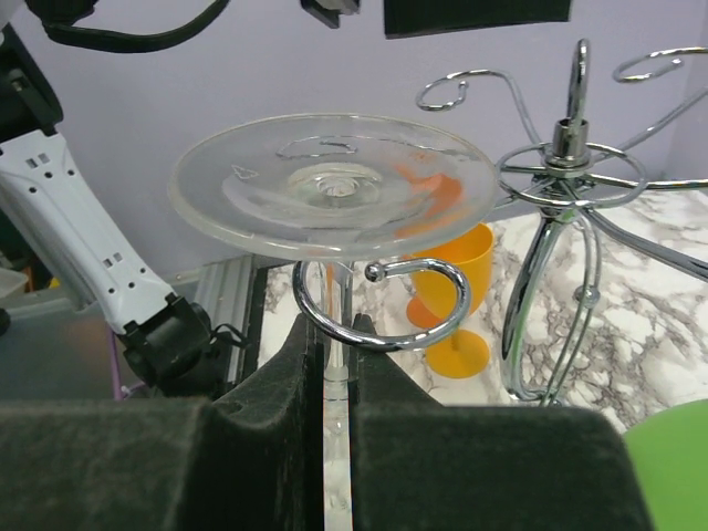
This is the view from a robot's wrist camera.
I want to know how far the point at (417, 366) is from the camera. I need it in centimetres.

Somewhere near 51.3 cm.

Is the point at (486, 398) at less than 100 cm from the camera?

Yes

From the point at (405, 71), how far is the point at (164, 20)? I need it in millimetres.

The distance is about 321 mm.

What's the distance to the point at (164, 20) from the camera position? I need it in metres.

That's 0.541 m.

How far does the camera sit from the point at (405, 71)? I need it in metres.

Approximately 0.611 m.

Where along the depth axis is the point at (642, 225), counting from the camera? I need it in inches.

Its depth is about 25.2 in.

